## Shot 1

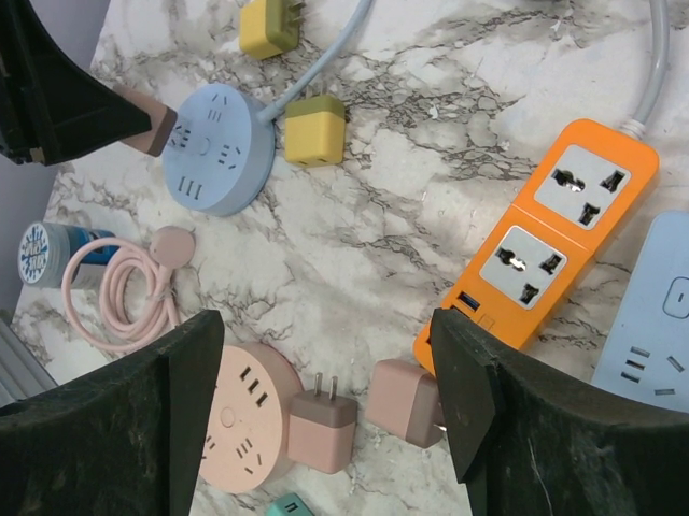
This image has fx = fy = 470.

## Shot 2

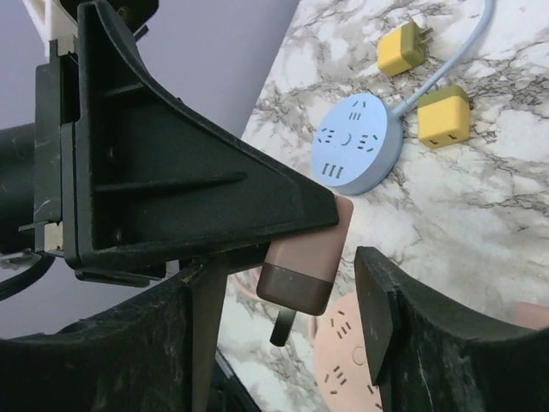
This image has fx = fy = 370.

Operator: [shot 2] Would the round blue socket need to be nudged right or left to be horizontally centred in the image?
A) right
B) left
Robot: B) left
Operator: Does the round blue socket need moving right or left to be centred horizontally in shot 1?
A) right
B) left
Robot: A) right
